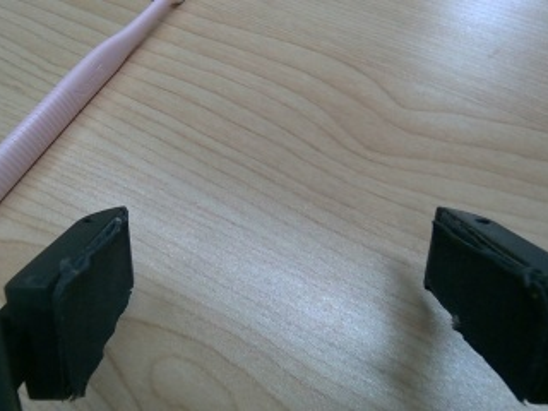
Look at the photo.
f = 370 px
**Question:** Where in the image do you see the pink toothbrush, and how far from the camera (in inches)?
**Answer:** (12, 161), 4.8 inches

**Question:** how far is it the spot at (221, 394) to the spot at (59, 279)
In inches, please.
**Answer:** Around 2.2 inches.

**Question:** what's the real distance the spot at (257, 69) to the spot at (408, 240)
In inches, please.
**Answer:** Approximately 3.6 inches.

